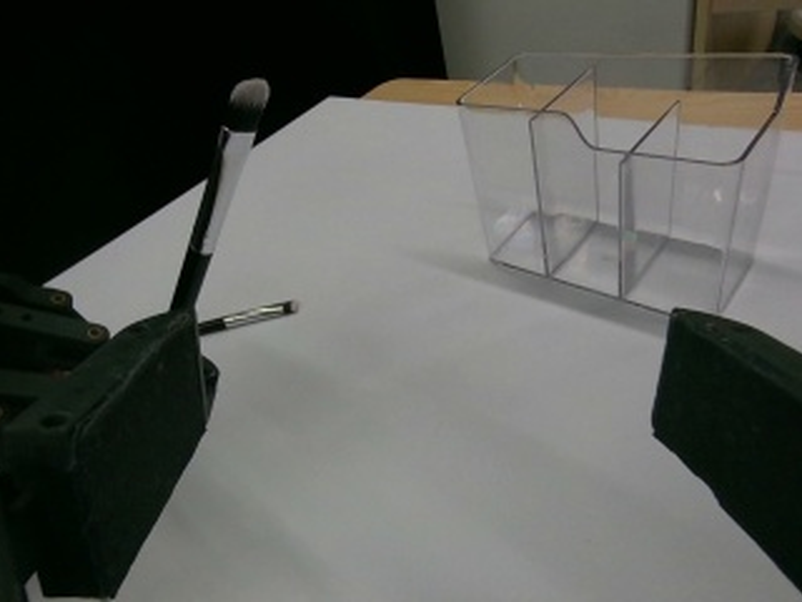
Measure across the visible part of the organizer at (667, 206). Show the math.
Physical span ≈ 11.6 cm
Opposite edges: (627, 56), (627, 299)
Span in pixels = 299 - 56 = 243 px
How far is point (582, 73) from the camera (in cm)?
26.6
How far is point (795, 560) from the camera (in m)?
0.072
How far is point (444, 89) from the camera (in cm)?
59.9
